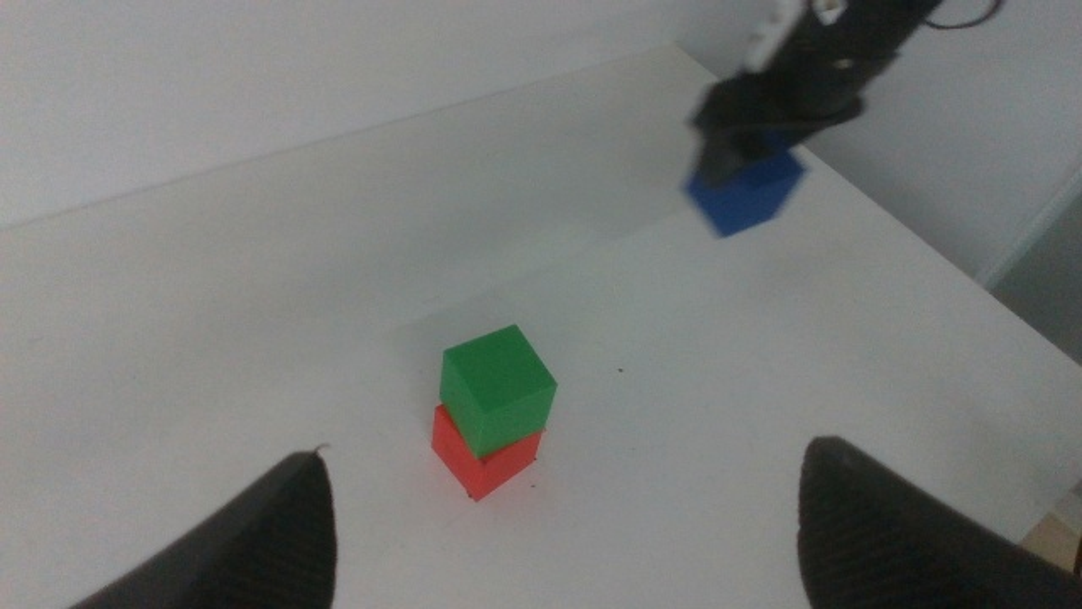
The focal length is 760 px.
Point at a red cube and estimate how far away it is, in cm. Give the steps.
Pixel: (482, 472)
Edge pixels: (433, 445), (522, 470)
Apparent span = √((522 − 433)² + (470 − 445)²) = 92 px
True span ≈ 6.2 cm
Depth = focal length × true span / apparent span = 760 × 6.2 / 92 = 51.2 cm
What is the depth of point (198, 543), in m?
0.088
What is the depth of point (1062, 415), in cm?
63.9
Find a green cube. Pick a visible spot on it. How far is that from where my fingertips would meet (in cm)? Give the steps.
Where the fingertips would meet: at (566, 504), depth ≈ 11.9 cm
Green cube: at (497, 383), depth ≈ 43.7 cm
Ahead = object depth − fingertip depth = 43.7 − 11.9 = 31.8 cm
Right of the fingertips ≈ -2.8 cm
Down from the fingertips ≈ 1.4 cm
Total distance = √(ahead² + right² + down²) = √(31.8² + (-2.8)² + 1.4²) = 32.0 cm
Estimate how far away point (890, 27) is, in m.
0.368
